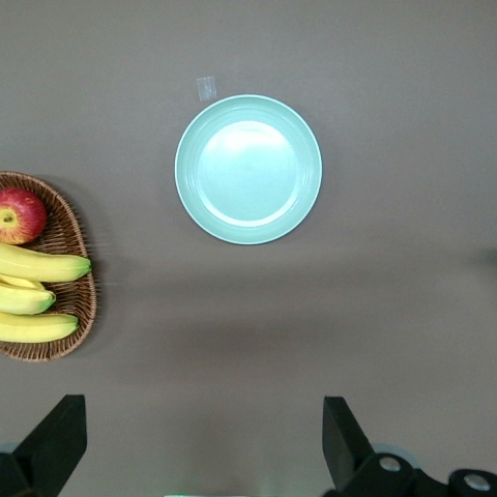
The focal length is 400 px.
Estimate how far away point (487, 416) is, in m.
0.612
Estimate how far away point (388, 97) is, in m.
0.537
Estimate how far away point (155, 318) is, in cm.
60.5
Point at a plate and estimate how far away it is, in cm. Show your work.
Pixel: (250, 159)
Edges: (248, 95), (248, 243)
Apparent span = 243 − 95 = 148 px
Actual span ≈ 19.7 cm
Distance from the camera = focal length × actual span ÷ apparent span = 400 × 19.7 ÷ 148 = 53.2 cm
